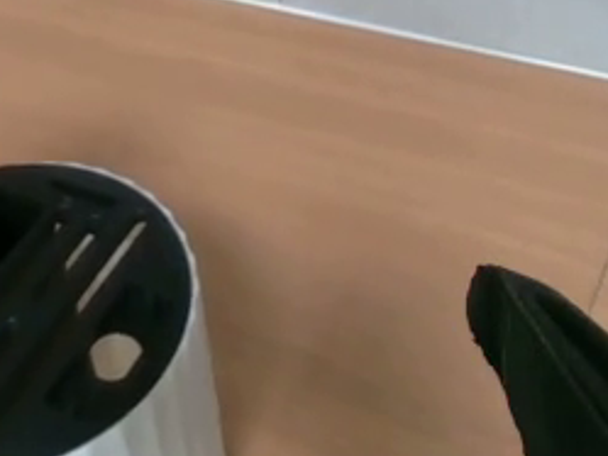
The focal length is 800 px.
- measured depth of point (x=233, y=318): 54.5 cm.
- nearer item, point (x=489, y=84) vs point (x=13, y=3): Point (x=489, y=84).
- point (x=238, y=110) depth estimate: 71.1 cm.
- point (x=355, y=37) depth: 74.1 cm.
